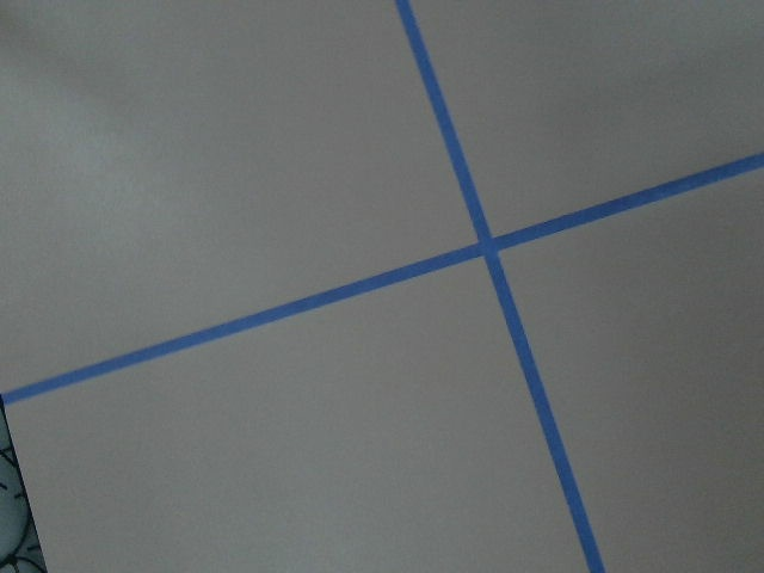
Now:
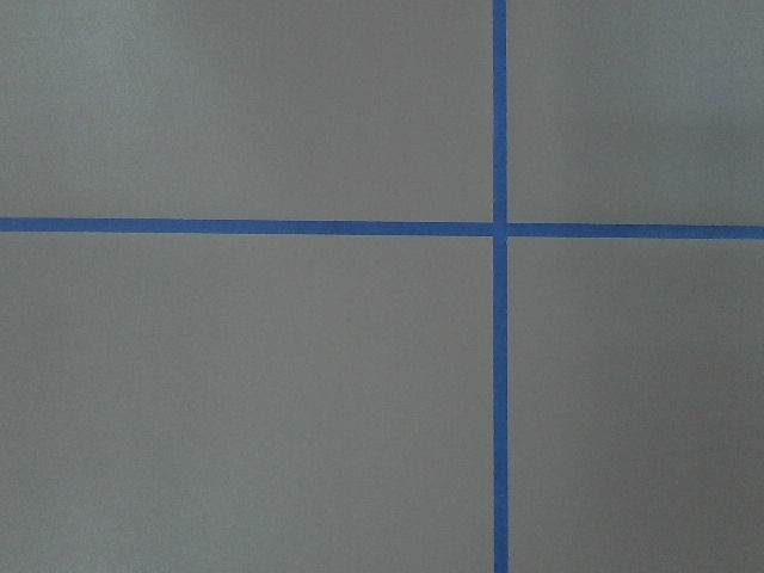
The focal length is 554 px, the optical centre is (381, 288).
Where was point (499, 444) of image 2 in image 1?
[555, 457]
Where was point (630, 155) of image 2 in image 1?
[596, 129]
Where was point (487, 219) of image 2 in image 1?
[472, 240]
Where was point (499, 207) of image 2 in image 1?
[480, 226]
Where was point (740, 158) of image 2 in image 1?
[713, 91]
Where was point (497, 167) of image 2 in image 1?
[465, 188]
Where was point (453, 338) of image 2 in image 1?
[476, 366]
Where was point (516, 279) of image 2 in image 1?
[519, 290]
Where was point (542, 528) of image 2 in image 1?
[625, 528]
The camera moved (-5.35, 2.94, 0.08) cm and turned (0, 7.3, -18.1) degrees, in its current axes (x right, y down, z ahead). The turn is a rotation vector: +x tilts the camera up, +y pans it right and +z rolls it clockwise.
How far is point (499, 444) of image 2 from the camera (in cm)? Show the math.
Same point in image 1: (555, 457)
Lens distortion: small
Corrected for the turn = (555, 457) rotated by (0, -7.3, 18.1) degrees = (422, 487)
Shift in x = 422 − 499 = -77 px
Pixels from centre = 422 − 381 = 41 px
Depth = (focal length × move right − pixels from centre × move ahead) / shift = (554 × (-5.35) − 41 × 0.08) / (-77) = (-2963.9 − 3.28) / (-77) = -2967.18 / (-77) = 38.5 cm
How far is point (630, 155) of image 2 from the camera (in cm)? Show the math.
Same point in image 1: (596, 129)
Lens distortion: small
Corrected for the turn = (596, 129) rotated by (0, -7.3, 18.1) degrees = (556, 197)
Shift in x = 556 − 630 = -74 px
Pixels from centre = 556 − 381 = 175 px
Depth = (focal length × move right − pixels from centre × move ahead) / shift = (554 × (-5.35) − 175 × 0.08) / (-74) = (-2963.9 − 14) / (-74) = -2977.9 / (-74) = 40.2 cm
